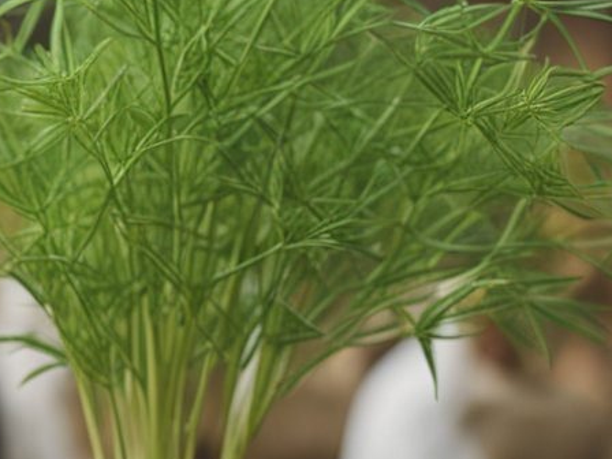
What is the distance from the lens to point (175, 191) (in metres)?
1.04

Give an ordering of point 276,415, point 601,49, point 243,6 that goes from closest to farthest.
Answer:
point 243,6
point 276,415
point 601,49

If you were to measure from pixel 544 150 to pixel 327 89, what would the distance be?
19cm

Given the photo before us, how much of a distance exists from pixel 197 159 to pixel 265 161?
0.06m

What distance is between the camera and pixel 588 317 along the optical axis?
4.89 ft

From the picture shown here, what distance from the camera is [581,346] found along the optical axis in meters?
4.96

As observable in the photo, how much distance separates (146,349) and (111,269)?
8 centimetres

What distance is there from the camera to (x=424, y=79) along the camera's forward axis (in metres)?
1.04

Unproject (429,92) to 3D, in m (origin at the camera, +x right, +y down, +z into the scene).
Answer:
(0.10, -0.11, 1.08)

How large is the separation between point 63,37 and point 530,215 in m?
0.45

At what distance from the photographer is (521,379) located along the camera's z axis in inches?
99.4

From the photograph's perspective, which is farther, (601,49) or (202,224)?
(601,49)

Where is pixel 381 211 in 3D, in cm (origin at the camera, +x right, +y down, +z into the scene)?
(6, -2, 117)

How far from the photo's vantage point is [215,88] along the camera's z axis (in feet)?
3.41

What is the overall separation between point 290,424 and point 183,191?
9.13 feet

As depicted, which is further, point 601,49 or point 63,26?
point 601,49

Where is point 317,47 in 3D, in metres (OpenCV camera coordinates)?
(0.01, -0.14, 1.06)

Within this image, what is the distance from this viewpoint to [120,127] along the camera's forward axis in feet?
3.40

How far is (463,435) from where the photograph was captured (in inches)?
93.6

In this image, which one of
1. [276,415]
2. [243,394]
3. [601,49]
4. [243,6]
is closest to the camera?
[243,6]

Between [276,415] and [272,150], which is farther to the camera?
[276,415]

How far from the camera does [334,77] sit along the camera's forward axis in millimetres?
1148

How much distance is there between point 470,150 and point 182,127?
0.26 metres
